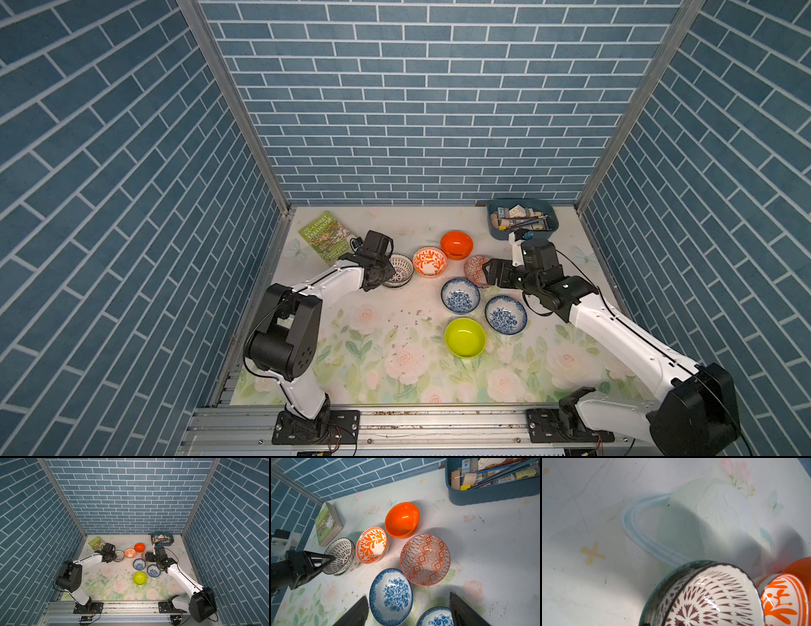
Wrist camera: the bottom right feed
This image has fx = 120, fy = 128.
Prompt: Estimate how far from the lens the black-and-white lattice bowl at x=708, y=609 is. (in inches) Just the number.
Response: 5.5

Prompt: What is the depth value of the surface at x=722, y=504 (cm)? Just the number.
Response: 20.2

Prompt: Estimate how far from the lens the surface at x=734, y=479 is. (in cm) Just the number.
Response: 21.6

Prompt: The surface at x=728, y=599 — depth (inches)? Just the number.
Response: 5.3

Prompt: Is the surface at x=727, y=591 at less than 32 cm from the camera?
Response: yes

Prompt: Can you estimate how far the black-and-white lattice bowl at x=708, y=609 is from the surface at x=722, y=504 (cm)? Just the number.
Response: 14.6

